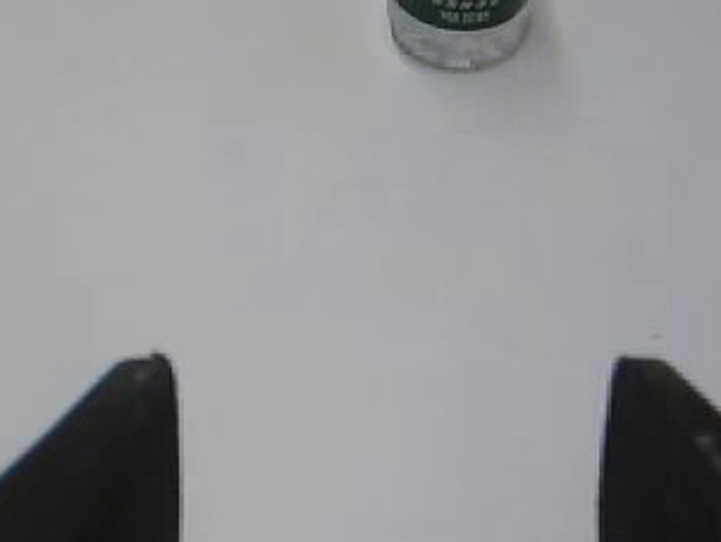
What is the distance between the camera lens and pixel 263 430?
383 mm

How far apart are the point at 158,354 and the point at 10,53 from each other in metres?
0.165

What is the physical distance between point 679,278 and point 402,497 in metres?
0.126

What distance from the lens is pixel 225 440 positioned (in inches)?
15.02

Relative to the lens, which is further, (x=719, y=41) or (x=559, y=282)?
(x=719, y=41)

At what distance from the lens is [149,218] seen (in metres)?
0.433

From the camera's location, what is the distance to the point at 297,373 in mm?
395

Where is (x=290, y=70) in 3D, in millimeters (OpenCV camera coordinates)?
(-29, -82, 475)

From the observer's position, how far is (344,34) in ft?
1.596

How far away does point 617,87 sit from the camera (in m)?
0.466

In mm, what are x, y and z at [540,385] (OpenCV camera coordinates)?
(59, 37, 390)

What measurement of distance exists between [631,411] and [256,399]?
11.40 inches

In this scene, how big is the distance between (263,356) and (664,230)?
0.151m

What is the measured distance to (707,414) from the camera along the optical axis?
0.106 metres

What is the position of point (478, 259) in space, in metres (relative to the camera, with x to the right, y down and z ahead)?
(0.042, -0.004, 0.419)

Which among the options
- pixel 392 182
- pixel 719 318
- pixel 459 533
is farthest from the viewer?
pixel 392 182

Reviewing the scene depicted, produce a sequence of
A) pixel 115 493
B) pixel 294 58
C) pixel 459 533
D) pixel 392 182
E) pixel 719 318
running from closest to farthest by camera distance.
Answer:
pixel 115 493
pixel 459 533
pixel 719 318
pixel 392 182
pixel 294 58

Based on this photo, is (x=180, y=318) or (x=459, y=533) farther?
(x=180, y=318)

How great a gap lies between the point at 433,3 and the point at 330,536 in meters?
0.200

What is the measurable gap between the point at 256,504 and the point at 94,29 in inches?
8.93

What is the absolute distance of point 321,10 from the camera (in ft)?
1.625

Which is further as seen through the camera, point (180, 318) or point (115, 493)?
point (180, 318)

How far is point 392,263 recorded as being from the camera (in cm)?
41.9
